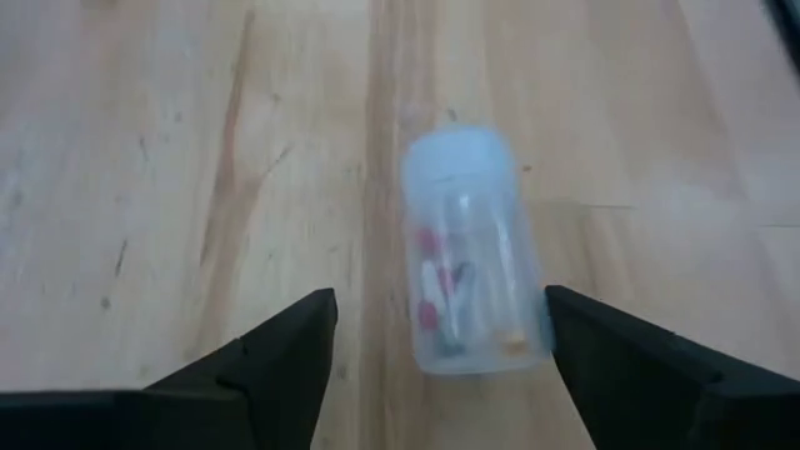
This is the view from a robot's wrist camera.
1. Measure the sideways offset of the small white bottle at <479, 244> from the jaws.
0.4in right
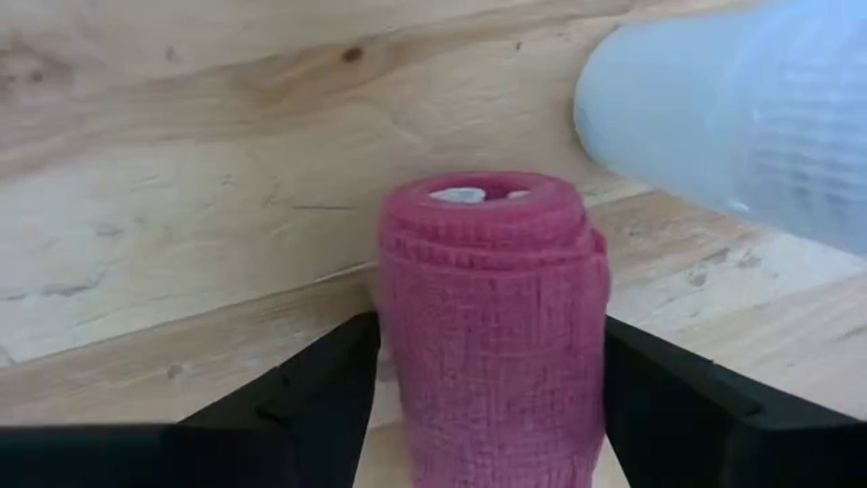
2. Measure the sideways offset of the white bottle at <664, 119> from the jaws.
1.2in right
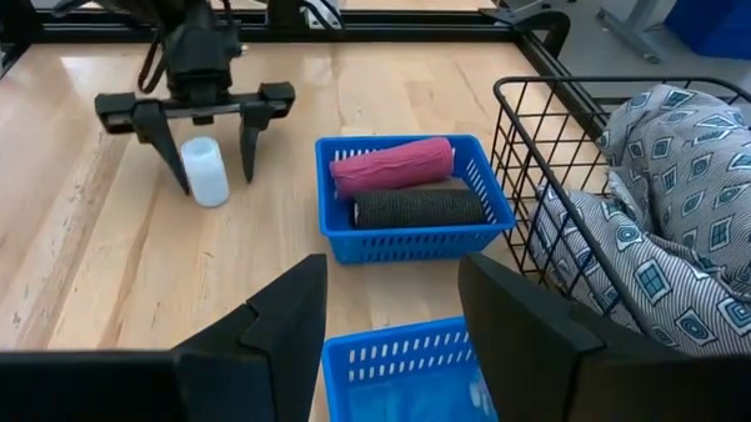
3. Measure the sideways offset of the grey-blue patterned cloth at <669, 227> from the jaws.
8.5in right
